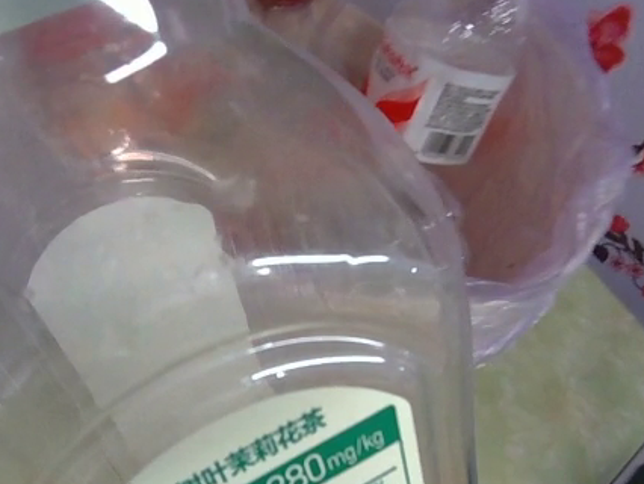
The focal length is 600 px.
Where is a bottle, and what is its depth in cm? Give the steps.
Pixel: (443, 67)
Edges: (392, 16), (511, 78)
Size in the image = √((511 - 392)² + (78 - 16)²) = 134 px
Real size ≈ 6.6 cm
Depth = focal length × real size / size in the image = 600 × 6.6 / 134 = 29.6 cm
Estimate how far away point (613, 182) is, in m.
0.21
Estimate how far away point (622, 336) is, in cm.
66.0
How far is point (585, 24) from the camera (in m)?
0.67
